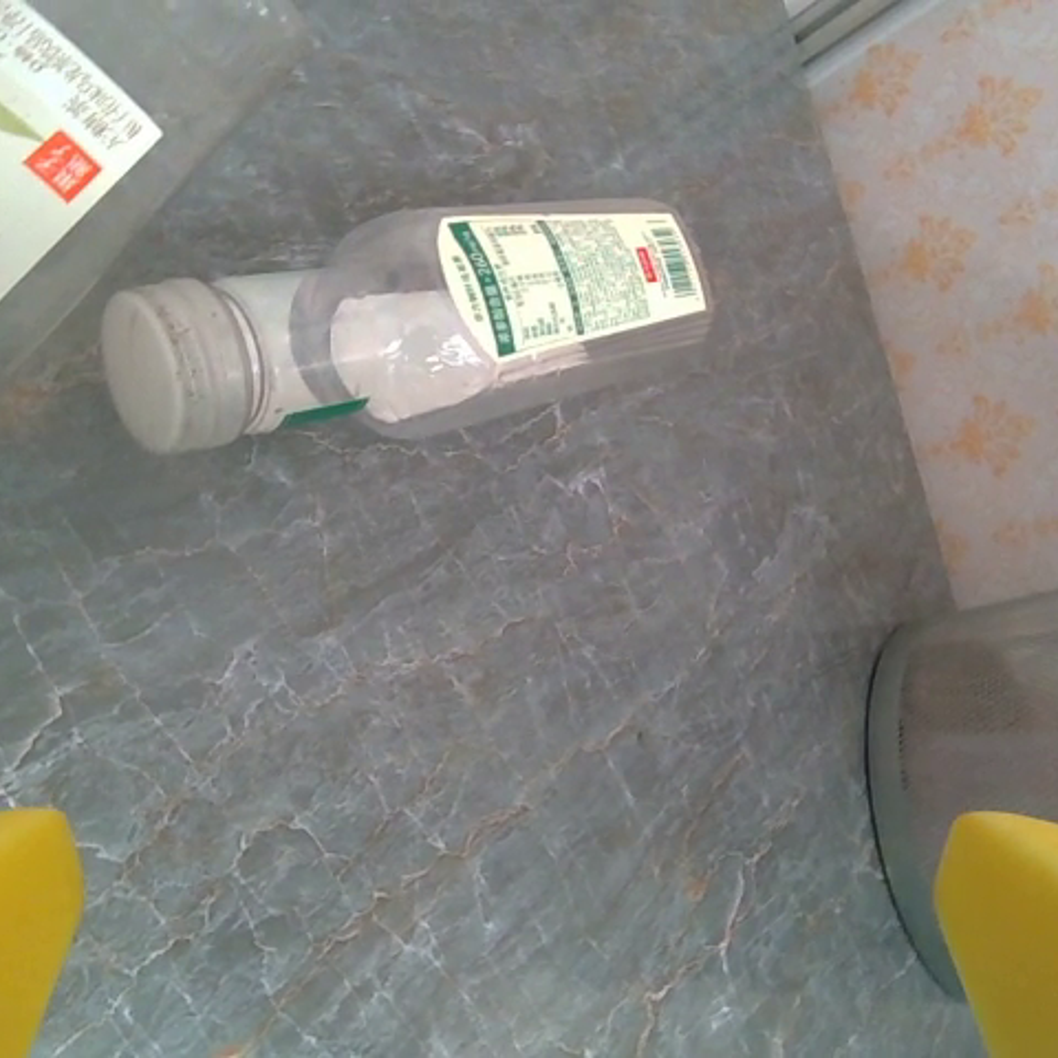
- the labelled bottle at column 446, row 318 breadth: 62 millimeters.
- the labelled bottle at column 446, row 318 depth from viewpoint: 232 millimeters.
- spatial distance the green-and-white label at column 538, row 285 to the labelled bottle at column 446, row 318: 37 millimeters.
